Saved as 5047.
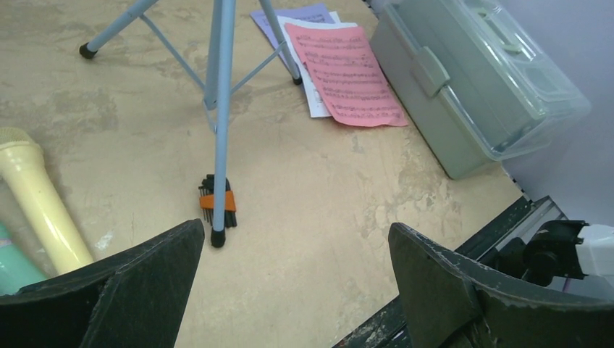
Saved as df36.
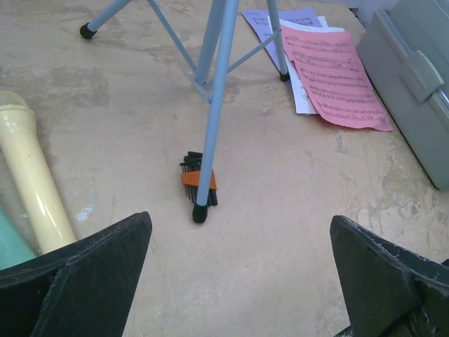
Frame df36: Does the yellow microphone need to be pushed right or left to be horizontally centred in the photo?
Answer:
right
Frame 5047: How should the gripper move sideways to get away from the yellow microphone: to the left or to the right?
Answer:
right
